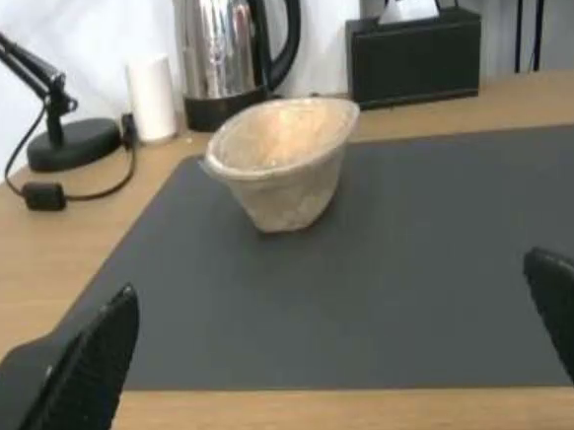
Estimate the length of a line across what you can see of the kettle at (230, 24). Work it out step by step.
Real span ~ 20.0 cm
Edge pixels: (176, 27), (300, 21)
Apparent span = sqrt((300 - 176)**2 + (27 - 21)**2) = 124 px
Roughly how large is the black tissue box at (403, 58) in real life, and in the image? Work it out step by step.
Real span ~ 20.5 cm
Edge pixels: (347, 66), (479, 49)
Apparent span = sqrt((479 - 347)**2 + (66 - 49)**2) = 133 px
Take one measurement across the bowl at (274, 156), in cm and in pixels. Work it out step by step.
Real span ~ 13.2 cm
Edge pixels: (212, 137), (339, 176)
Apparent span = sqrt((339 - 212)**2 + (176 - 137)**2) = 133 px
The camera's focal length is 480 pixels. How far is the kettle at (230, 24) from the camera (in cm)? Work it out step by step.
Distance = focal length * real span / apparent span = 480 * 20.0 / 124 = 77.4 cm
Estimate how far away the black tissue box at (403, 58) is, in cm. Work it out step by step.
Distance = focal length * real span / apparent span = 480 * 20.5 / 133 = 74.0 cm
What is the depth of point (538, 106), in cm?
68.5
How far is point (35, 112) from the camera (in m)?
0.943
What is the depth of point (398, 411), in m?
0.272
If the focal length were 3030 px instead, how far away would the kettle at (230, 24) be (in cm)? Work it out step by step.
Distance = focal length * real span / apparent span = 3030 * 20.0 / 124 = 488.7 cm
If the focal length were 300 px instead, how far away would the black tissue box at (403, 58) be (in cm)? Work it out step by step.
Distance = focal length * real span / apparent span = 300 * 20.5 / 133 = 46.2 cm
